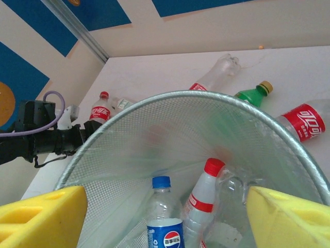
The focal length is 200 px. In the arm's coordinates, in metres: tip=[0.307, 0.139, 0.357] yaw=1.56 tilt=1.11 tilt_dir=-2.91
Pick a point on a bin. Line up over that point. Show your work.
Bin: pixel (154, 134)
Where the gripper would land: (249, 241)
Offset right in the image ≈ -0.074 m
Offset up in the image ≈ 0.116 m
Image right, in the arm's axes = (cos(yaw), sin(yaw)) = (cos(1.56), sin(1.56)) = (0.011, 1.000)
Image up, in the arm's axes = (-sin(yaw), cos(yaw)) = (-1.000, 0.011)
Move = offset right × image right + offset up × image up = -0.074 × (0.011, 1.000) + 0.116 × (-1.000, 0.011) = (-0.117, -0.073) m
Goal = tip + move = (0.307, 0.139) + (-0.117, -0.073) = (0.190, 0.066) m
Length of the move = √((-0.117)² + (-0.073)²) = 0.138 m
Lined up to begin with (within 0.02 m)? 0.138 ≥ 0.02, so no
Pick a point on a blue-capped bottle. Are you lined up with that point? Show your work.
Blue-capped bottle: pixel (164, 217)
Where the gripper would land: (249, 241)
Offset right in the image ≈ -0.103 m
Offset up in the image ≈ 0.028 m
Image right, in the arm's axes = (cos(yaw), sin(yaw)) = (cos(1.56), sin(1.56)) = (0.011, 1.000)
Image up, in the arm's axes = (-sin(yaw), cos(yaw)) = (-1.000, 0.011)
Move = offset right × image right + offset up × image up = -0.103 × (0.011, 1.000) + 0.028 × (-1.000, 0.011) = (-0.029, -0.103) m
Goal = tip + move = (0.307, 0.139) + (-0.029, -0.103) = (0.278, 0.036) m
Length of the move = √((-0.029)² + (-0.103)²) = 0.107 m
Lined up (within 0.02 m)? 0.107 ≥ 0.02, so no
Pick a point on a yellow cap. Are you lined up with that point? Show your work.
Yellow cap: pixel (266, 86)
Where the gripper would land: (249, 241)
Offset right in the image ≈ 0.101 m
Offset up in the image ≈ 0.287 m
Image right, in the arm's axes = (cos(yaw), sin(yaw)) = (cos(1.56), sin(1.56)) = (0.011, 1.000)
Image up, in the arm's axes = (-sin(yaw), cos(yaw)) = (-1.000, 0.011)
Move = offset right × image right + offset up × image up = 0.101 × (0.011, 1.000) + 0.287 × (-1.000, 0.011) = (-0.286, 0.104) m
Goal = tip + move = (0.307, 0.139) + (-0.286, 0.104) = (0.021, 0.243) m
Length of the move = √((-0.286)² + 0.104²) = 0.304 m
Lined up (within 0.02 m)? 0.304 ≥ 0.02, so no
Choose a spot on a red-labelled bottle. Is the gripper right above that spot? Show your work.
Red-labelled bottle: pixel (304, 121)
Where the gripper would land: (249, 241)
Offset right in the image ≈ 0.135 m
Offset up in the image ≈ 0.176 m
Image right, in the arm's axes = (cos(yaw), sin(yaw)) = (cos(1.56), sin(1.56)) = (0.011, 1.000)
Image up, in the arm's axes = (-sin(yaw), cos(yaw)) = (-1.000, 0.011)
Move = offset right × image right + offset up × image up = 0.135 × (0.011, 1.000) + 0.176 × (-1.000, 0.011) = (-0.175, 0.137) m
Goal = tip + move = (0.307, 0.139) + (-0.175, 0.137) = (0.132, 0.276) m
Length of the move = √((-0.175)² + 0.137²) = 0.222 m
Lined up (within 0.02 m)? 0.222 ≥ 0.02, so no
